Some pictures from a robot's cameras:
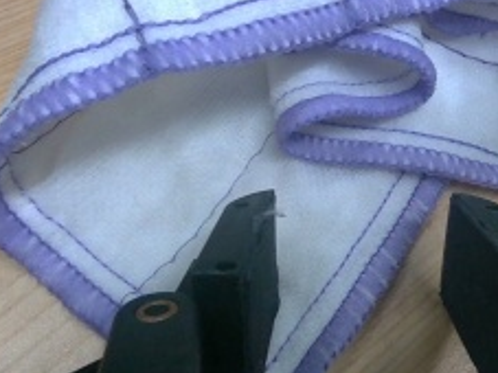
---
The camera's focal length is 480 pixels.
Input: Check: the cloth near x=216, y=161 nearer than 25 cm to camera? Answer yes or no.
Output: yes
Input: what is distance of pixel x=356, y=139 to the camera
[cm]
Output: 11.8
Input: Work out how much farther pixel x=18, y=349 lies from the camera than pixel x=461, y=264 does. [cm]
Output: 2.3
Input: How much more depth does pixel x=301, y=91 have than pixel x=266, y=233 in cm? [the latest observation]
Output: 2.4
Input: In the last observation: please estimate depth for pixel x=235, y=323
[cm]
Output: 7.1
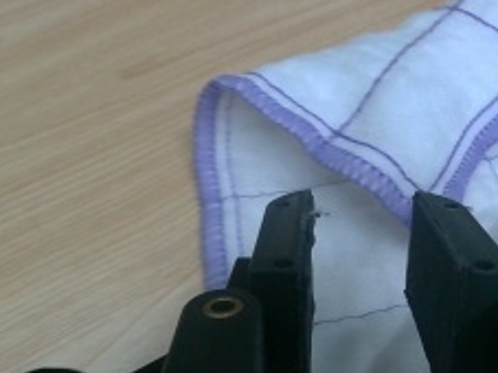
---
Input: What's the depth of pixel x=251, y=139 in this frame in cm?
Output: 17.3
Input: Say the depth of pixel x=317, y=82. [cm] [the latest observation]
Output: 15.4
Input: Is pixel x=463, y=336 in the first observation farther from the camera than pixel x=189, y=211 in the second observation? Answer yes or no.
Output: no
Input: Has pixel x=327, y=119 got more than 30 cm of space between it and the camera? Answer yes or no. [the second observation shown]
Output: no
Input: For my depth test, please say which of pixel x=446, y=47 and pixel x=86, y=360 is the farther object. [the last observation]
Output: pixel x=446, y=47
